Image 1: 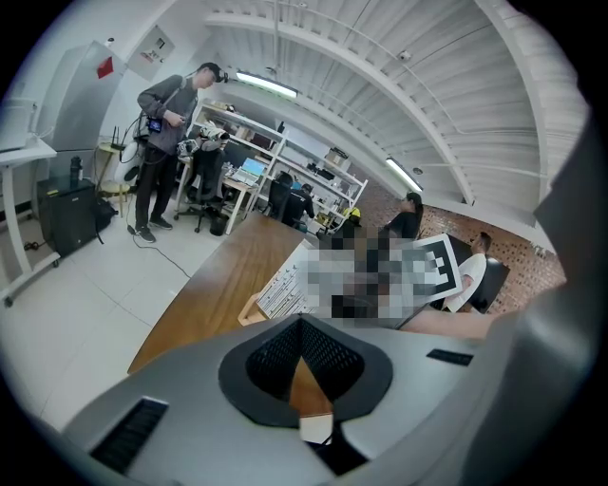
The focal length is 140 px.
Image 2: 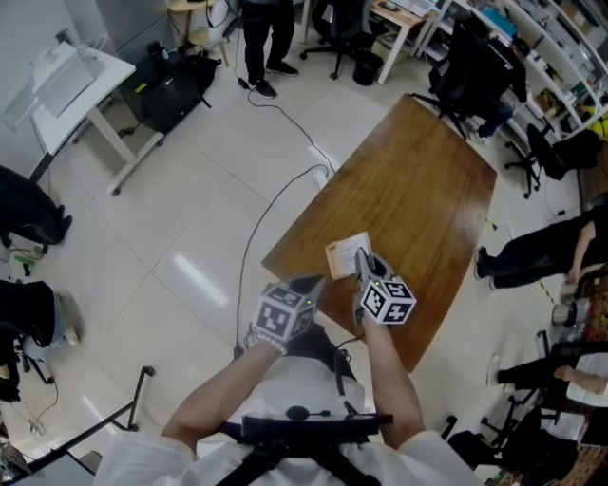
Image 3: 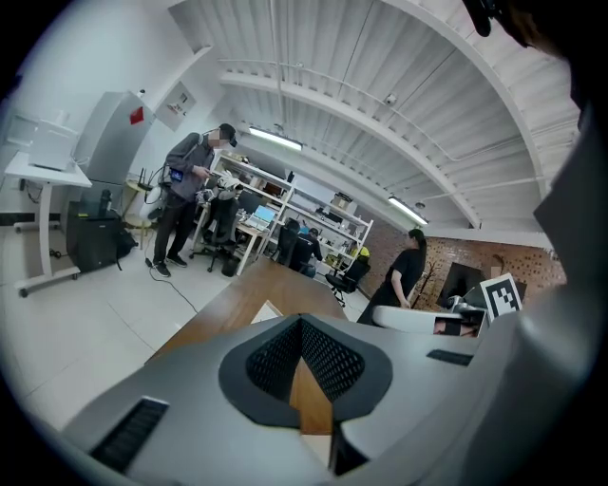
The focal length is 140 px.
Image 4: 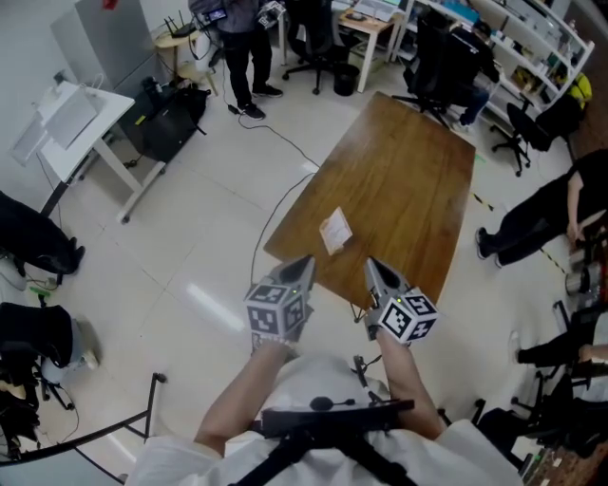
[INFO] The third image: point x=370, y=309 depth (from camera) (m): 1.39
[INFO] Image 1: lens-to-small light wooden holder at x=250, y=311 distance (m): 0.24
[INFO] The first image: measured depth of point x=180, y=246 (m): 1.20
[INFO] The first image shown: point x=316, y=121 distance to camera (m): 2.76
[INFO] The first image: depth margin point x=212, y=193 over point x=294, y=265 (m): 1.28
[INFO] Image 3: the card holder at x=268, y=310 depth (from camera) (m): 0.29
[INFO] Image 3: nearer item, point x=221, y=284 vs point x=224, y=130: point x=224, y=130
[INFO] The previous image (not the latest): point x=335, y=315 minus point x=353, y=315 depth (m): -1.86
